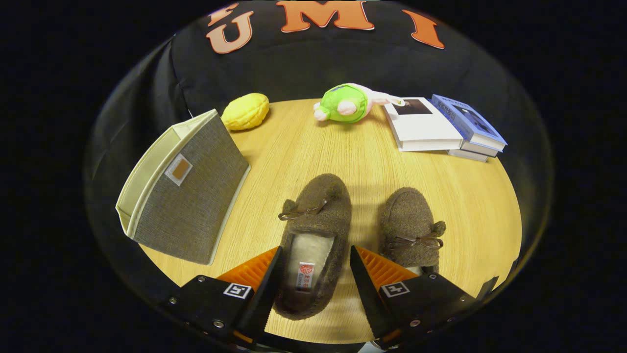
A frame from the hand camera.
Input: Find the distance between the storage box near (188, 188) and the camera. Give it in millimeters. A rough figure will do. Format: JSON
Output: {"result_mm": 174}
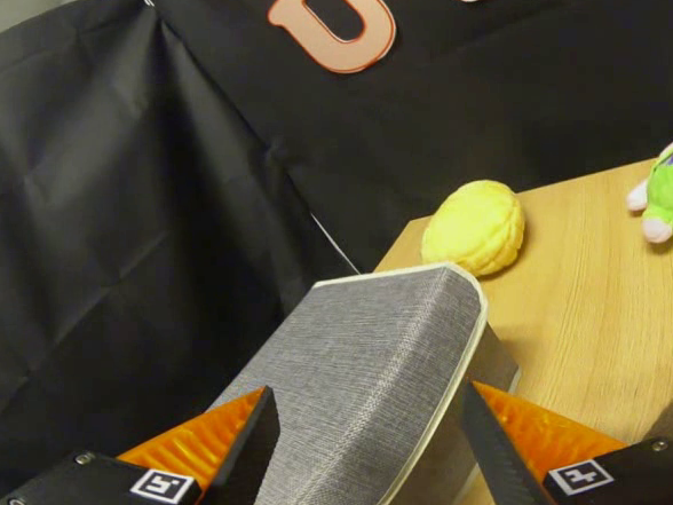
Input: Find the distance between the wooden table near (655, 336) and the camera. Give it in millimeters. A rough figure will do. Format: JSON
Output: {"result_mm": 256}
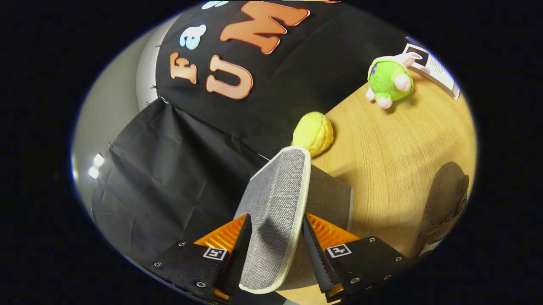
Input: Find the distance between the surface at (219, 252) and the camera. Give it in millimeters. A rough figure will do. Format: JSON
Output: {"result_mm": 61}
